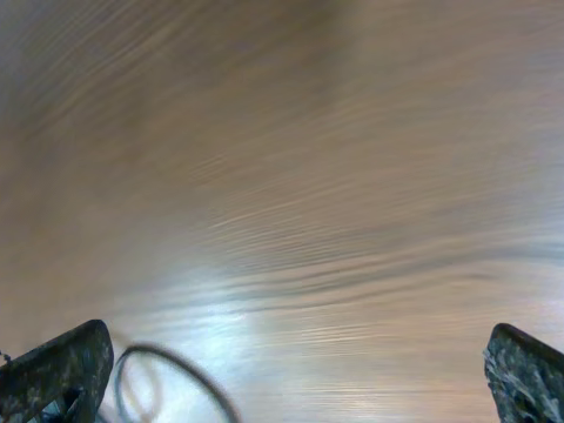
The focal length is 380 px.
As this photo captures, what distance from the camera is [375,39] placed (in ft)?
0.539

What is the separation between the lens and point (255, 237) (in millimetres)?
238

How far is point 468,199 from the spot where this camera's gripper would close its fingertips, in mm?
121

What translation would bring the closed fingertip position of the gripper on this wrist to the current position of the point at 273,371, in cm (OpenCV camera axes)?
(-1.0, 8.4, 18.6)

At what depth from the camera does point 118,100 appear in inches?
9.52

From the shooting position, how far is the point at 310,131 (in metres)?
0.194

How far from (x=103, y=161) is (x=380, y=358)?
0.740ft

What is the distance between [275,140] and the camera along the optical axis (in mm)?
205

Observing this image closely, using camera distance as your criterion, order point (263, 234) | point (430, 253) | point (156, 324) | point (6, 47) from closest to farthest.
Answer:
point (430, 253)
point (263, 234)
point (6, 47)
point (156, 324)

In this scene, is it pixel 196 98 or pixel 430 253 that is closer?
pixel 430 253

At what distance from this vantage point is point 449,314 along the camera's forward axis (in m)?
0.201

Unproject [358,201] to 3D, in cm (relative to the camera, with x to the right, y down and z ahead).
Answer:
(4.0, -0.5, 19.8)

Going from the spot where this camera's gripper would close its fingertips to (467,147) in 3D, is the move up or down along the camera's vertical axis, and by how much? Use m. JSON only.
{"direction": "up", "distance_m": 0.063}

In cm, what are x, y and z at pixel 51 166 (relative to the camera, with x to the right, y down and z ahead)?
(-17.5, -3.4, 29.6)

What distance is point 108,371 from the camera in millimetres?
98

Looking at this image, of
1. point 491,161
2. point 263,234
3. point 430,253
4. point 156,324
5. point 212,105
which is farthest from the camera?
point 156,324

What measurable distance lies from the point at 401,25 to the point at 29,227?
341 mm

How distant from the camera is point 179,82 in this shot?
0.217 meters

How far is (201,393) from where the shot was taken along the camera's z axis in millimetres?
332

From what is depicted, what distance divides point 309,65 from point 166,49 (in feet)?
0.279

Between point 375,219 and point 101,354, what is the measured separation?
0.468 ft

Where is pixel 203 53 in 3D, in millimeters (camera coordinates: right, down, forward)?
(-41, -84, 203)

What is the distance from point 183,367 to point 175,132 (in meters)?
0.204

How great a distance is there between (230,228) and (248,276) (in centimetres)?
3.5

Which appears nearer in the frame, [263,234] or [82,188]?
[263,234]

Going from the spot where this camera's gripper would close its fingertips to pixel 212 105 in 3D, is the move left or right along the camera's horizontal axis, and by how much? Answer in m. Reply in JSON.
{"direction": "left", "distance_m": 0.043}

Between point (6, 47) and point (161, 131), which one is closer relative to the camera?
point (161, 131)
